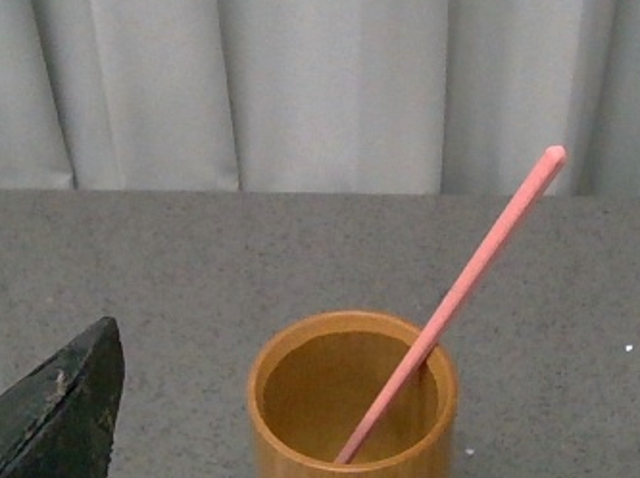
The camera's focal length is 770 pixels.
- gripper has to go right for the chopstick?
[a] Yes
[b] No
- a
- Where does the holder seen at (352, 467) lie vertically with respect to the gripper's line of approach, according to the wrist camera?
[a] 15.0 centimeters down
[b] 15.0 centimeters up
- a
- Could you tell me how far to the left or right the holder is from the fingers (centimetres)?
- 1.0 centimeters left
